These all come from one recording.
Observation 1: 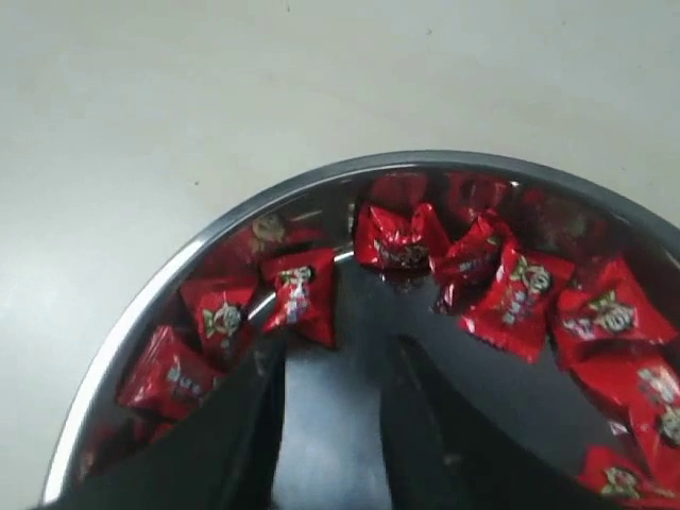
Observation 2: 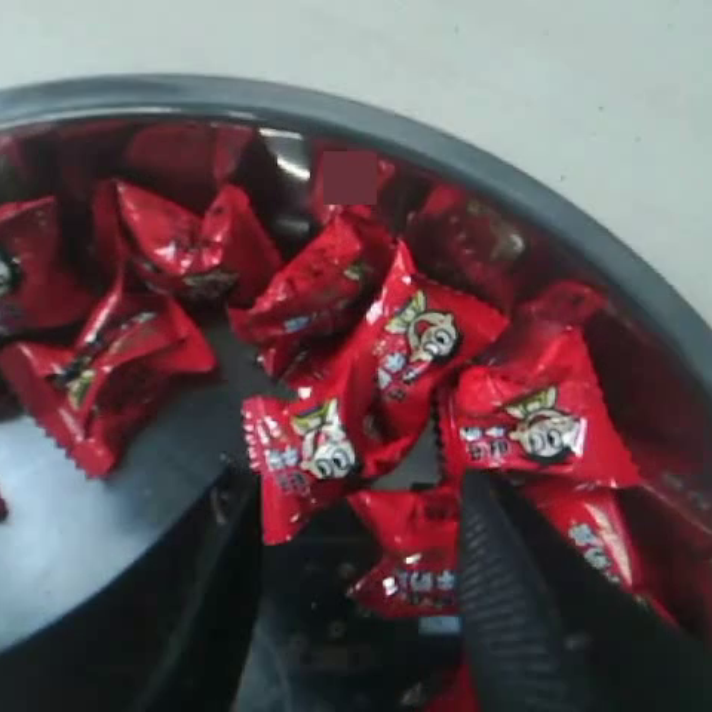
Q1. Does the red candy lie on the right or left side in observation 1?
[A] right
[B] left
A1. [A]

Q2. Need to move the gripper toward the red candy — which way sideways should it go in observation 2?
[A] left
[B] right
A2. [A]

